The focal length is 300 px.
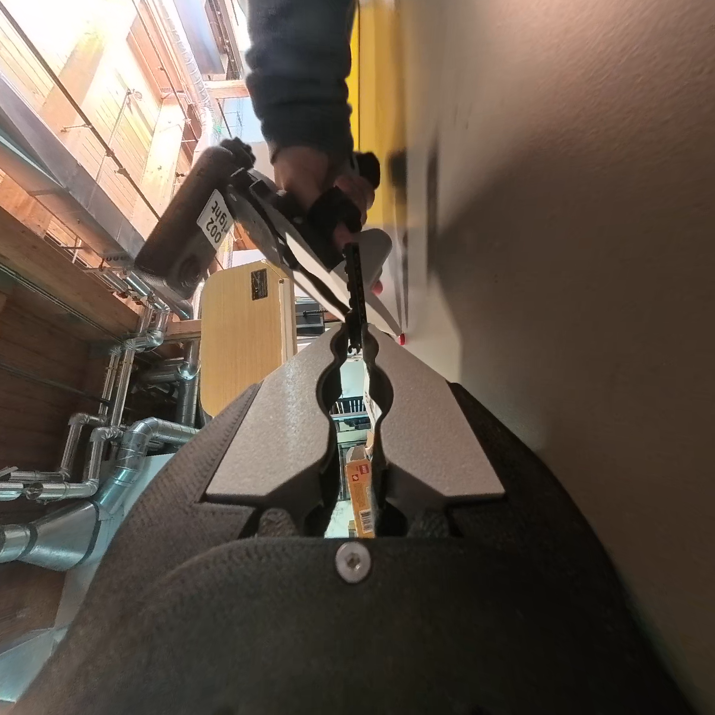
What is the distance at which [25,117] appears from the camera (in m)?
1.84

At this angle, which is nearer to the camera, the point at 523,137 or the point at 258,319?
the point at 523,137

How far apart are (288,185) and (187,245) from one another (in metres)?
0.08

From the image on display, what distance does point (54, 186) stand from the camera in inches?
80.99

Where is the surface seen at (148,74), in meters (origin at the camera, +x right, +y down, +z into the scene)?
(-3.233, -4.372, 4.637)

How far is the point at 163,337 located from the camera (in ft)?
9.82

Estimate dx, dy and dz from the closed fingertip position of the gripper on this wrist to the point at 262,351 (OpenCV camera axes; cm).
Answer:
(-20.2, 0.3, 48.4)

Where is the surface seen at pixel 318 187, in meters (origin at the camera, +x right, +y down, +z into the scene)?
(-0.027, -0.118, 0.208)

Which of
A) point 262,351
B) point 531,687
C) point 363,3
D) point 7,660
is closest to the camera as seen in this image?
point 531,687

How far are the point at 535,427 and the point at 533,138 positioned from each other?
0.07 meters

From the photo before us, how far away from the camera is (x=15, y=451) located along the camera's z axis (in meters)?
2.38

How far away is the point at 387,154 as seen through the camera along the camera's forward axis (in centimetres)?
23.0

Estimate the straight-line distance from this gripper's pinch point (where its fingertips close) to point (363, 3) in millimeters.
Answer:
340

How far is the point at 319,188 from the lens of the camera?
8.23 inches

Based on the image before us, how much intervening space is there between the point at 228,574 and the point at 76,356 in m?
4.00

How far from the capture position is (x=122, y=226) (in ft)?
8.58

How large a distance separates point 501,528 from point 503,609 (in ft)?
0.05

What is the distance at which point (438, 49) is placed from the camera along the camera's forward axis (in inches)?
4.49

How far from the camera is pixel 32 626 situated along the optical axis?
7.606 ft

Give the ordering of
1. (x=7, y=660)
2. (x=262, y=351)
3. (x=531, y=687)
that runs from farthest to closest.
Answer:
1. (x=7, y=660)
2. (x=262, y=351)
3. (x=531, y=687)

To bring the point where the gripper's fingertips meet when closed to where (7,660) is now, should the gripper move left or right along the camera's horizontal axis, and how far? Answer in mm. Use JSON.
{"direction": "left", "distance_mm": 1917}

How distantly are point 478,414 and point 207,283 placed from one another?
0.77 metres

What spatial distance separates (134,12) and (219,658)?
21.038ft

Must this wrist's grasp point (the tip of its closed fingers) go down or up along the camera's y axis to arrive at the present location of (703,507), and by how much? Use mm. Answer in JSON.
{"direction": "down", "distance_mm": 35}

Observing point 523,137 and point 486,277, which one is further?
point 486,277

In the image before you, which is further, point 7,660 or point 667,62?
point 7,660

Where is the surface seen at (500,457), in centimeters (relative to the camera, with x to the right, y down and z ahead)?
(3.5, 2.4, 7.3)
